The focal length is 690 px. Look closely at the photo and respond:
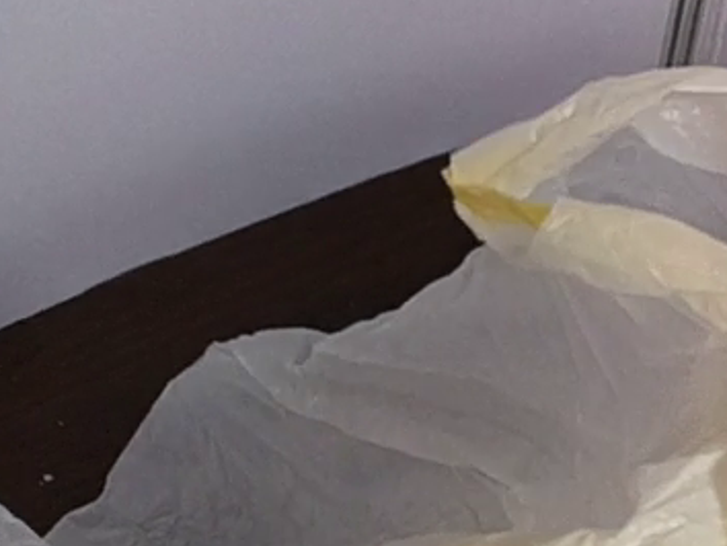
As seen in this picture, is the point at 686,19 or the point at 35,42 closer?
the point at 35,42

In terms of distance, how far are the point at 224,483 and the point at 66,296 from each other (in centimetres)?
28.5

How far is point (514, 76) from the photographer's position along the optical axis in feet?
2.25

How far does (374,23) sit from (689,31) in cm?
41.5

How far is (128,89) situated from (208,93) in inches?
2.70

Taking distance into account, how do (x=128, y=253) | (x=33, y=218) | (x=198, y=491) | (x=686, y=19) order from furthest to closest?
(x=686, y=19) > (x=128, y=253) > (x=33, y=218) > (x=198, y=491)

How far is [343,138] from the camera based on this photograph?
25.32 inches

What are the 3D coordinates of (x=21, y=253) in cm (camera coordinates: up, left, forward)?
(1.8, 29.8, 55.4)

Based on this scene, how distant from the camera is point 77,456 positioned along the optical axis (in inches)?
18.84

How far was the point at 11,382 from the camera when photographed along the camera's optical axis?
53.4cm

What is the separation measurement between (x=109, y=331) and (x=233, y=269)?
0.398ft

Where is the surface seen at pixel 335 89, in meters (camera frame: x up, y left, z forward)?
(0.164, 0.027, 0.604)

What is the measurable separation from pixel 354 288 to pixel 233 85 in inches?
7.80

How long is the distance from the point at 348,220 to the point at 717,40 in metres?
0.50

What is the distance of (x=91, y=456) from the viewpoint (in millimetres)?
478

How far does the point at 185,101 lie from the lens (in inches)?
21.51

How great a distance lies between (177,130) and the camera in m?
0.56

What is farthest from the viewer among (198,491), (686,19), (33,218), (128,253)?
(686,19)

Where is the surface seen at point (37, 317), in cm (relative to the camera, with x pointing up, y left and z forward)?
(-3.8, 29.8, 58.5)

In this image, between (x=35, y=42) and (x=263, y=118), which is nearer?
(x=35, y=42)

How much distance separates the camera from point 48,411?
50.9cm

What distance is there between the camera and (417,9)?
586mm

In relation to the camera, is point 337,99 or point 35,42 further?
point 337,99
